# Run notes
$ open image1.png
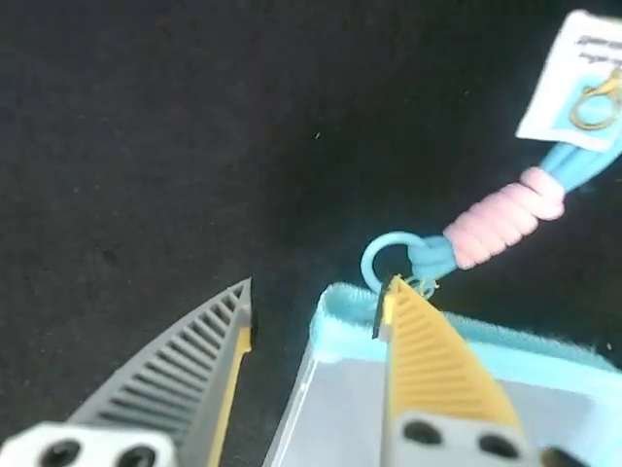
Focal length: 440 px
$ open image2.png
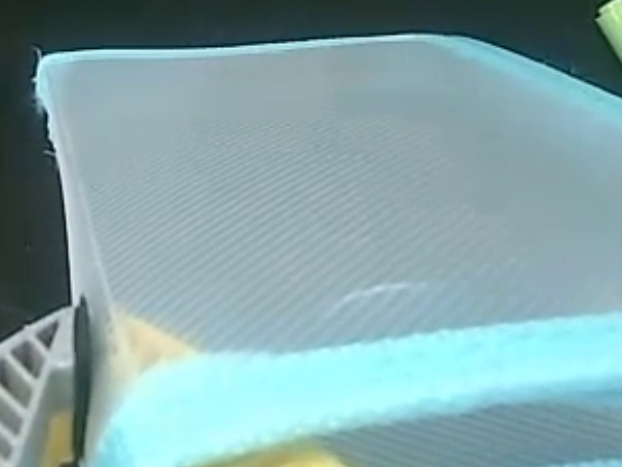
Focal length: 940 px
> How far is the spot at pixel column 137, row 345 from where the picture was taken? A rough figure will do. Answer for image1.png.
about 15 centimeters
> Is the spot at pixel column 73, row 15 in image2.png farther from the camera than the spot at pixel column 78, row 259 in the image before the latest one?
yes
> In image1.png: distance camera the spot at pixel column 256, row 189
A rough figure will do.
about 13 centimeters
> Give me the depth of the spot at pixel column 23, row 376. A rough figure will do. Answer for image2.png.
about 12 centimeters
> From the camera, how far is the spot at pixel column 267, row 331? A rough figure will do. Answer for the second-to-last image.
about 15 centimeters
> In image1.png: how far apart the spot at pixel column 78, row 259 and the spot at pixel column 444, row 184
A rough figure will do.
about 12 centimeters
